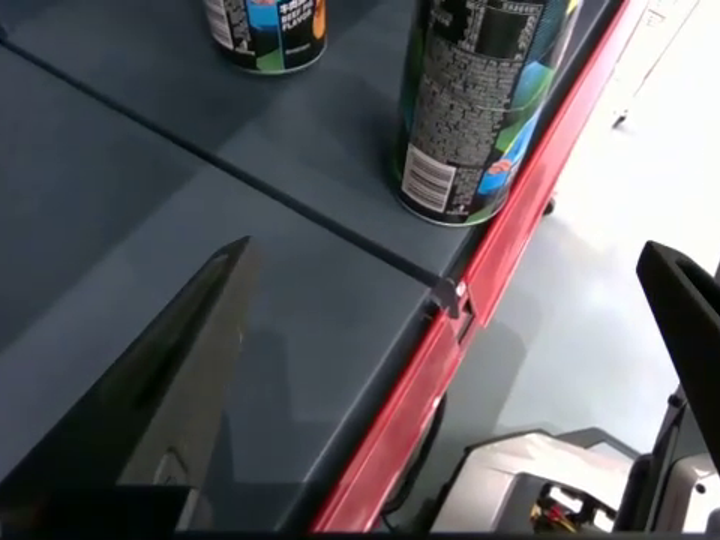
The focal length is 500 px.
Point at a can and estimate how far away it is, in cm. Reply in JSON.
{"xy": [486, 44], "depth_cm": 17.6}
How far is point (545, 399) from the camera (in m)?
1.188
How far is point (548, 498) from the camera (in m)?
0.975
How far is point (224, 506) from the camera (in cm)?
18.1
